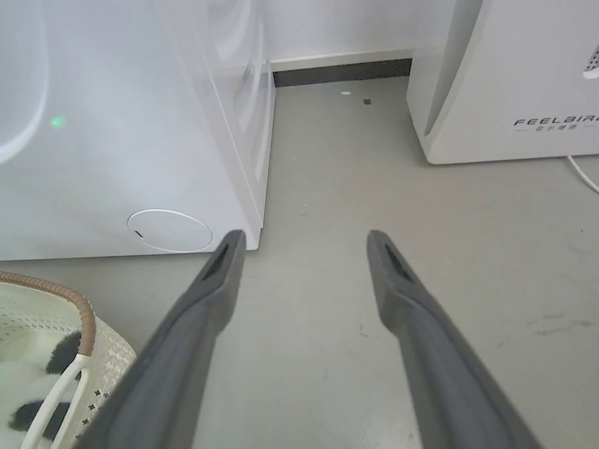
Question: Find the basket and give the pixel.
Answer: (27, 284)

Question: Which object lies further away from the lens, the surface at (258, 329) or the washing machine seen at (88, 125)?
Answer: the surface at (258, 329)

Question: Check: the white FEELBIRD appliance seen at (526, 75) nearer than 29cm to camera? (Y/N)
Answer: N

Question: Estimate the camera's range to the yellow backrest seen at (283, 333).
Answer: The camera can't see the yellow backrest from here.

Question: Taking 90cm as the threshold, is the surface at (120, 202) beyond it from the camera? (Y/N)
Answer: N

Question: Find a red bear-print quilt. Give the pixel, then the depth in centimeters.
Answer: There isn't a red bear-print quilt in this view.

